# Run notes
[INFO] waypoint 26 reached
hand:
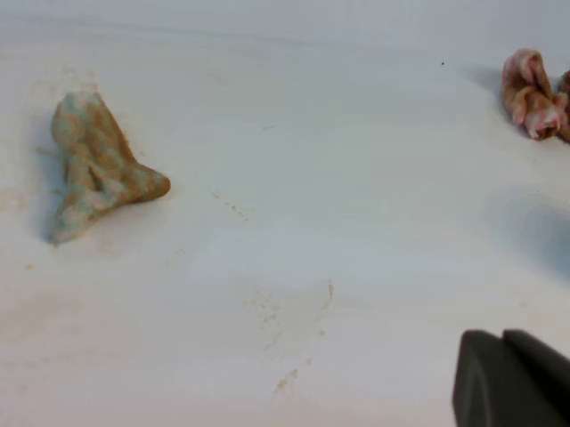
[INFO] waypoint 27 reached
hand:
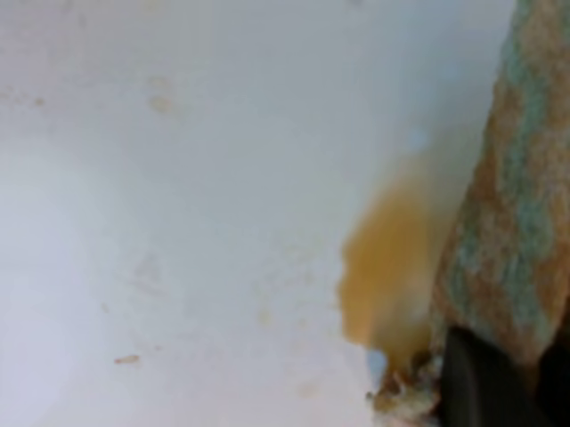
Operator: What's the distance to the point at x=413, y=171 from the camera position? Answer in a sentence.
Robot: Relative to the camera, the point at x=413, y=171 sits at a depth of 5.3 inches.
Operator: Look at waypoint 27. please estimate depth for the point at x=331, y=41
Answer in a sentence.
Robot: Looking through the camera, the point at x=331, y=41 is about 5.5 inches away.
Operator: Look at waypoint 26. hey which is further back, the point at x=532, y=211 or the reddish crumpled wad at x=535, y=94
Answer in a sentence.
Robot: Of the point at x=532, y=211 and the reddish crumpled wad at x=535, y=94, the one sitting further away is the reddish crumpled wad at x=535, y=94.
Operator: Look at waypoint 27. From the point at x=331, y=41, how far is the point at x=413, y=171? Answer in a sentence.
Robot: The point at x=331, y=41 and the point at x=413, y=171 are 1.5 inches apart.
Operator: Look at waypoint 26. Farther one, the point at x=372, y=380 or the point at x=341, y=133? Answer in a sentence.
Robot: Comparing the point at x=341, y=133 and the point at x=372, y=380, the more distant object is the point at x=341, y=133.
